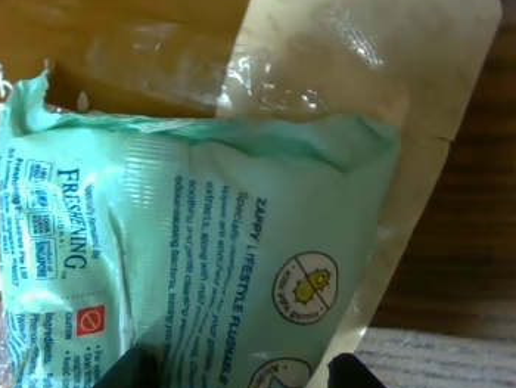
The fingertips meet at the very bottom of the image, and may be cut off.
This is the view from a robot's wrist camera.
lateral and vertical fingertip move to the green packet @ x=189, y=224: 11 mm to the left / 35 mm up
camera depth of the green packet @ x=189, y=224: 78 mm
